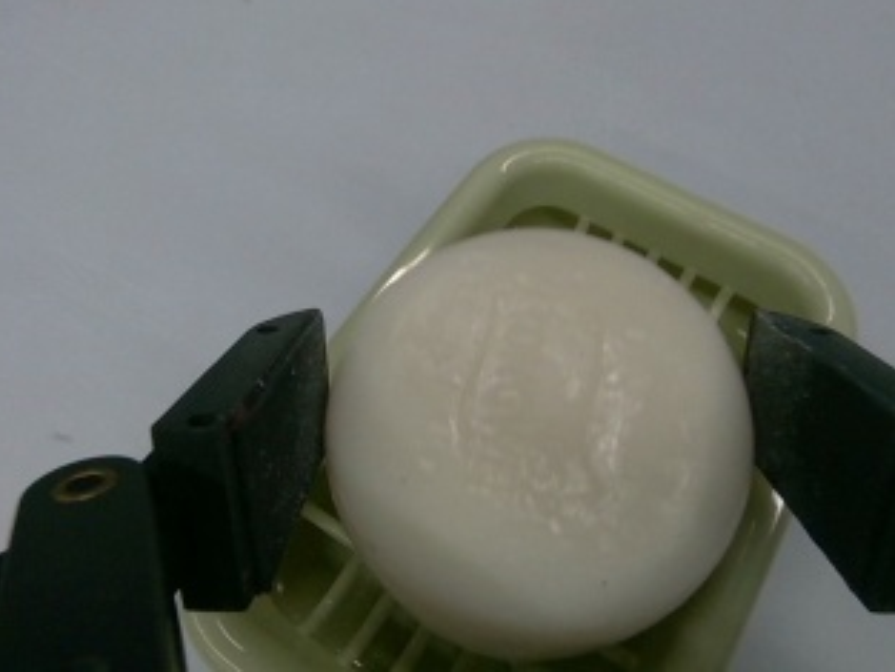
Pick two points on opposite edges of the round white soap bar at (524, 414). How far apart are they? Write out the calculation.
Real size ≈ 5.5 cm
Edges: (442, 249), (634, 633)
Size in pixels = √((634 - 442)² + (633 - 249)²) = 429 px
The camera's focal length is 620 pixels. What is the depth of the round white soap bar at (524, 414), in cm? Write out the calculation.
Depth = focal length × real size / size in pixels = 620 × 5.5 / 429 = 7.9 cm
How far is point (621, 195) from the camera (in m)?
0.134
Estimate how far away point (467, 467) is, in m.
0.075
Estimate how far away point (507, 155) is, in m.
0.137
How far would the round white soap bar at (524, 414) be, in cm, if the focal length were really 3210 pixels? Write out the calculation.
Depth = focal length × real size / size in pixels = 3210 × 5.5 / 429 = 41.2 cm
